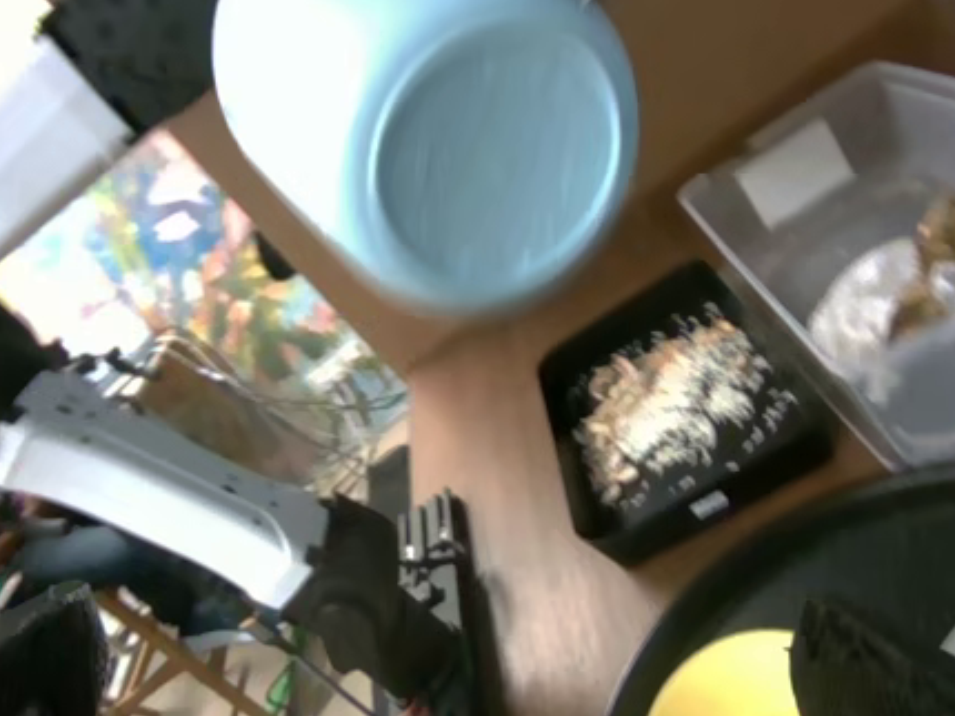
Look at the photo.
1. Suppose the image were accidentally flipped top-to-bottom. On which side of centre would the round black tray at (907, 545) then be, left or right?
right
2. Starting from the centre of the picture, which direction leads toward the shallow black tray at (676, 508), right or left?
right
